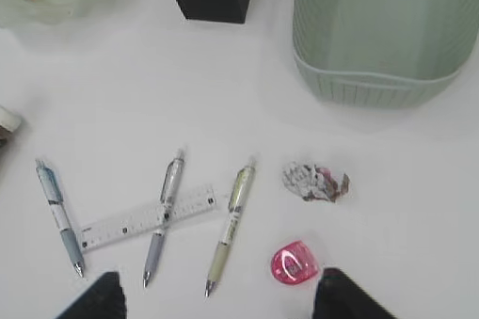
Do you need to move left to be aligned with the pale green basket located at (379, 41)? no
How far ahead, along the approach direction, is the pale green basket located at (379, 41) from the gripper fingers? 39 centimetres
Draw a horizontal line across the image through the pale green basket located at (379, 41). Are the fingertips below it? yes
